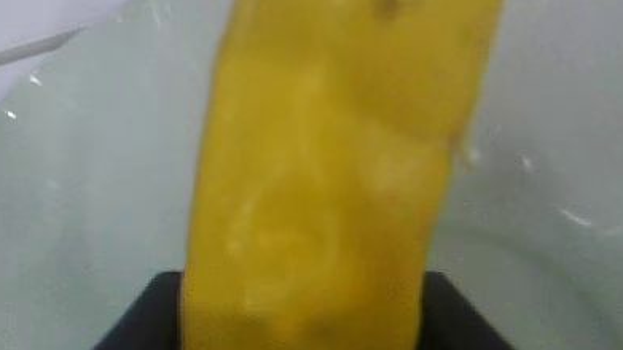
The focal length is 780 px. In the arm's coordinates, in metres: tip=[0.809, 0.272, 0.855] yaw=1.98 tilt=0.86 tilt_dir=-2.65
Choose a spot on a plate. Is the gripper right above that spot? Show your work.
Plate: pixel (615, 228)
Going straight down, the gripper lands at: (301, 330)
Offset right in the image ≈ 0.071 m
Offset up in the image ≈ 0.039 m
Image right, in the arm's axes = (cos(yaw), sin(yaw)) = (cos(1.98), sin(1.98)) = (-0.398, 0.917)
Image up, in the arm's axes = (-sin(yaw), cos(yaw)) = (-0.917, -0.398)
Move = offset right · image right + offset up · image up = 0.071 · (-0.398, 0.917) + 0.039 · (-0.917, -0.398) = (-0.064, 0.050) m
Goal = tip + move = (0.809, 0.272) + (-0.064, 0.050) = (0.745, 0.322) m
Distance to move = √((-0.064)² + 0.050²) = 0.081 m
Lined up (within 0.02 m)? 0.081 ≥ 0.02, so no
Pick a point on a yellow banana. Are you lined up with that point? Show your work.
Yellow banana: pixel (357, 42)
Going straight down, the gripper lands at: (301, 330)
Offset right in the image ≈ 0.010 m
Offset up in the image ≈ 0.026 m
Image right, in the arm's axes = (cos(yaw), sin(yaw)) = (cos(1.98), sin(1.98)) = (-0.398, 0.917)
Image up, in the arm's axes = (-sin(yaw), cos(yaw)) = (-0.917, -0.398)
Move = offset right · image right + offset up · image up = 0.010 · (-0.398, 0.917) + 0.026 · (-0.917, -0.398) = (-0.028, -0.001) m
Goal = tip + move = (0.809, 0.272) + (-0.028, -0.001) = (0.781, 0.271) m
Distance to move = √((-0.028)² + (-0.001)²) = 0.028 m
Lined up (within 0.02 m)? 0.028 ≥ 0.02, so no
